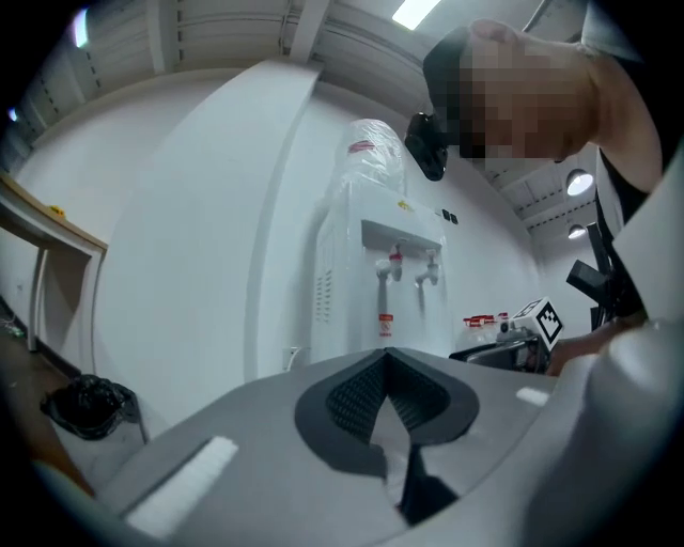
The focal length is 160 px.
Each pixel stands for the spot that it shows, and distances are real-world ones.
The distance of the spot at pixel (239, 254) from the spot at pixel (290, 278) is about 30.4 centimetres.
The picture puts the spot at pixel (239, 254) at a depth of 37.4 centimetres.
Given the spot at pixel (300, 191) and the spot at pixel (449, 331), the farther one from the lens is the spot at pixel (300, 191).
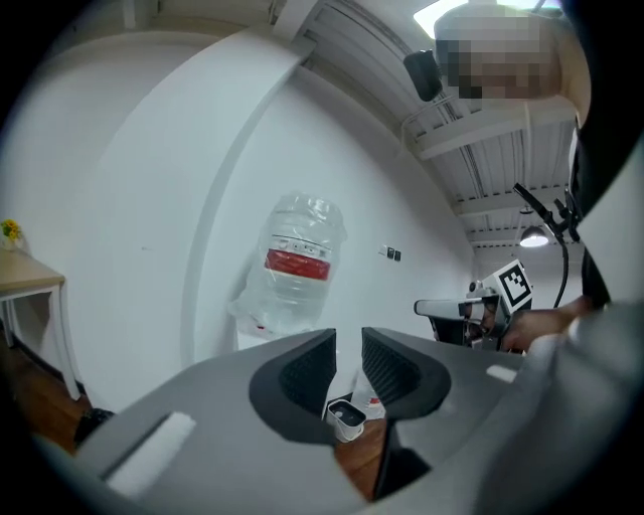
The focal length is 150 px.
The distance of the spot at pixel (457, 182) from the spot at pixel (435, 277) is about 193.7 centimetres.
The picture puts the spot at pixel (200, 283) at a depth of 59.2 centimetres.
Given the spot at pixel (431, 236) and the spot at pixel (322, 148), the farther one from the lens is the spot at pixel (431, 236).
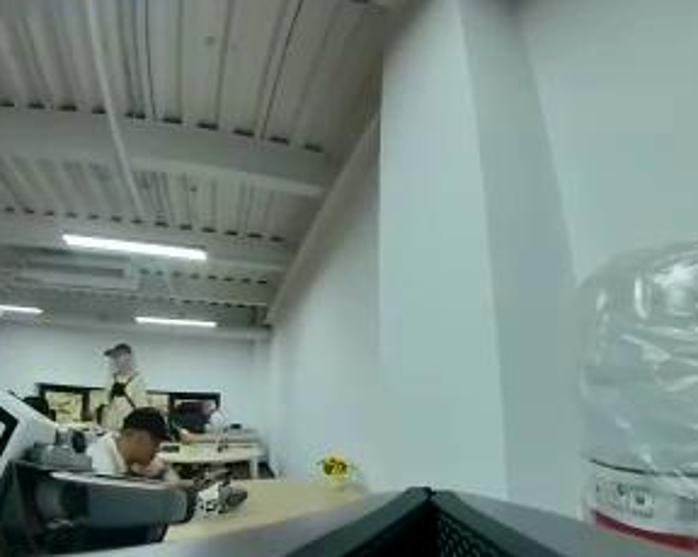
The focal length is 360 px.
The distance of the spot at pixel (410, 468) from the spot at pixel (275, 71) is about 219.9 centimetres.
The picture puts the spot at pixel (316, 454) at a depth of 254.8 centimetres.
Given the spot at pixel (265, 214) and the spot at pixel (410, 468), the farther one from the lens is the spot at pixel (265, 214).
